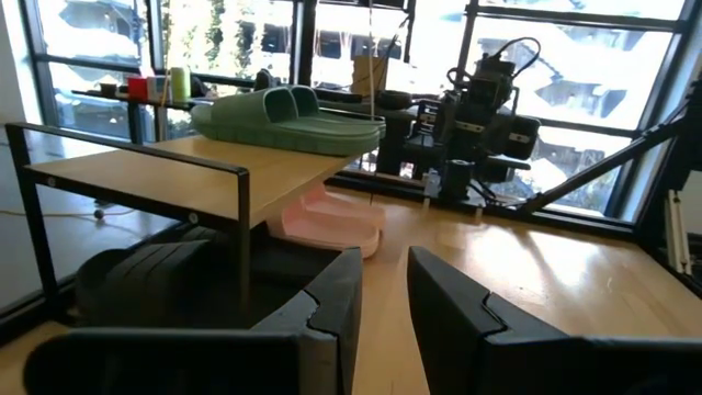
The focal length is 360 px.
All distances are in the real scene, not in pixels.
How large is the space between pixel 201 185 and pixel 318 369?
273 millimetres

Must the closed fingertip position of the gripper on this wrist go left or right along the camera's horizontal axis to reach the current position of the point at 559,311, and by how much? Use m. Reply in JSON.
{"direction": "right", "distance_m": 0.249}

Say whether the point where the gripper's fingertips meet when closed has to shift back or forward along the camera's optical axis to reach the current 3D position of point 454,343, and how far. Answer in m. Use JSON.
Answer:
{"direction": "back", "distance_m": 0.040}

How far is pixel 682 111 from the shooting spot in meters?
0.599

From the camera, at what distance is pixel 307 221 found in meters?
0.548

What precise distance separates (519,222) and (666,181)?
0.831 ft

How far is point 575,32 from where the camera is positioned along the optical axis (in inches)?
95.85

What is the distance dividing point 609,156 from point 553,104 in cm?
225.6

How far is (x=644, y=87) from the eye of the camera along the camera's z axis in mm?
2423

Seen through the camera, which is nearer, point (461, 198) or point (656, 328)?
point (656, 328)

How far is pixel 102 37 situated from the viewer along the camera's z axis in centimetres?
304.1

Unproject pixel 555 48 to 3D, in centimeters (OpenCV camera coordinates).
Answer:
(142.2, -107.9, 248.6)

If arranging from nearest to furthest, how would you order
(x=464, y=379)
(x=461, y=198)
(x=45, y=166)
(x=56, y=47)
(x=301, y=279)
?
(x=464, y=379) → (x=45, y=166) → (x=301, y=279) → (x=461, y=198) → (x=56, y=47)

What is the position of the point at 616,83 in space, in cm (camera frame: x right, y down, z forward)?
(183.4, -82.0, 245.1)

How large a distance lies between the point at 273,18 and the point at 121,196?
2.875m

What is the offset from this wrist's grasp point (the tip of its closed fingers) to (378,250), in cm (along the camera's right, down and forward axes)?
(2.8, 5.7, 44.0)

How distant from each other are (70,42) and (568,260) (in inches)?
162.46

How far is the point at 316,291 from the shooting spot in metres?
0.074

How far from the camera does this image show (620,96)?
246.6 centimetres

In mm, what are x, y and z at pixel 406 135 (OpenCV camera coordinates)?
(153, -193, 1044)

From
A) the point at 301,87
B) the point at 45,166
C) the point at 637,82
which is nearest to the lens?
the point at 45,166

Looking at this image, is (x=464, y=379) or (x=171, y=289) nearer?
(x=464, y=379)

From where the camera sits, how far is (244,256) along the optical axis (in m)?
0.245

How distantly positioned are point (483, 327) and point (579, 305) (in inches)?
19.50

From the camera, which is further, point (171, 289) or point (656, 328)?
point (656, 328)

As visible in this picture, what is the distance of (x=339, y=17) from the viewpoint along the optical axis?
2.554 meters

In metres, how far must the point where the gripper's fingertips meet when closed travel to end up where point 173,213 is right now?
0.189
